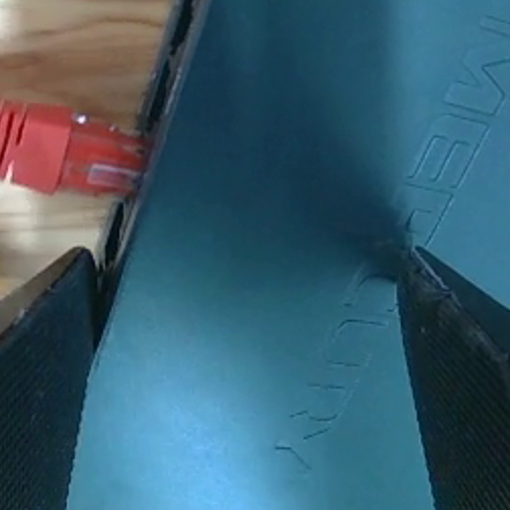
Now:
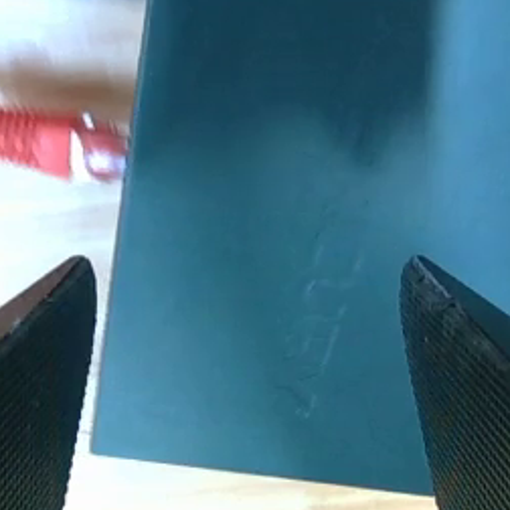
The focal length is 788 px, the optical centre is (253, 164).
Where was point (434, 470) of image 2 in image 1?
on the gripper
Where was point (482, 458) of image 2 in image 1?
on the gripper
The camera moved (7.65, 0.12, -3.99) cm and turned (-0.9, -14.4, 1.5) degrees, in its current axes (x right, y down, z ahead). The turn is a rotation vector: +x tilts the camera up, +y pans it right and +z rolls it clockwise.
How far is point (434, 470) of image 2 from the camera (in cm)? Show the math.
Match in image 1: it moves with the camera, so can't triangulate
Depth: about 12.3 cm
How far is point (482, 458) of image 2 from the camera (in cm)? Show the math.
Match in image 1: it moves with the camera, so can't triangulate
Depth: about 9.8 cm
